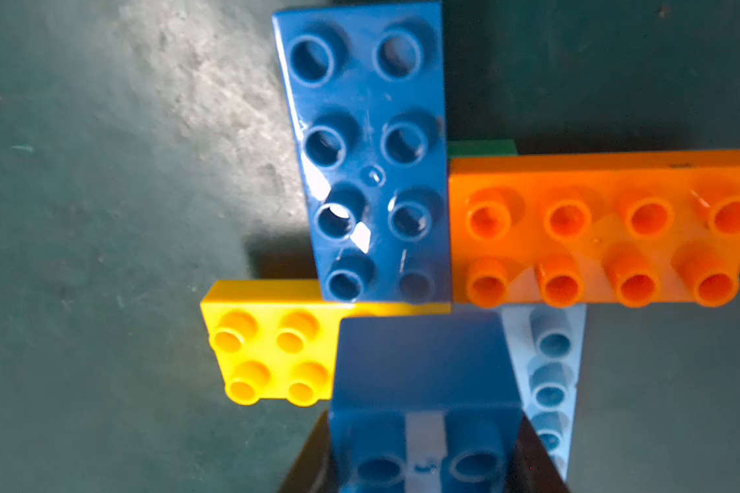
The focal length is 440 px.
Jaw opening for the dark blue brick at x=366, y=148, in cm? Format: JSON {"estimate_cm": 3.2}
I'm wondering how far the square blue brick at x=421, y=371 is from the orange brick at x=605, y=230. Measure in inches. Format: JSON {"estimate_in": 2.0}
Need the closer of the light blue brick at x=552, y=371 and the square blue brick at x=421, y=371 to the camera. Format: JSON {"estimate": "square blue brick"}
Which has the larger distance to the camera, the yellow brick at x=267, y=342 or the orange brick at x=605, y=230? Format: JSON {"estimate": "yellow brick"}
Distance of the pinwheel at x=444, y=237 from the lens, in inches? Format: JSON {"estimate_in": 3.9}
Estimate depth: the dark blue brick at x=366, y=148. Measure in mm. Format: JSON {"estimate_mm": 94}
